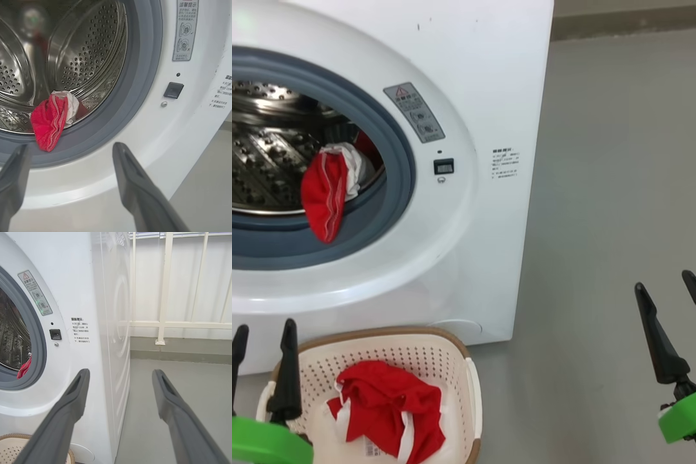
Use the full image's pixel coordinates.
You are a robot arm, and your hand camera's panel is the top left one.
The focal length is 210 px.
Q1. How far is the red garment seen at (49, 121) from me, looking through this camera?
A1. 0.352 m

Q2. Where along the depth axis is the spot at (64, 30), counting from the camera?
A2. 0.540 m

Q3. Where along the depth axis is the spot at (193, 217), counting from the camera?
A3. 0.745 m

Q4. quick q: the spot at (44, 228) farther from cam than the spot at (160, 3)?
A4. yes

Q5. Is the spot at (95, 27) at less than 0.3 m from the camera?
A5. no

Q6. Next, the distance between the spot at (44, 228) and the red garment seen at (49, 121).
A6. 0.202 m

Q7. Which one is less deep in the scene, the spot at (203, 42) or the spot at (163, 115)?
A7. the spot at (203, 42)

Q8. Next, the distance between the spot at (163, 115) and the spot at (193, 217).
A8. 0.564 m

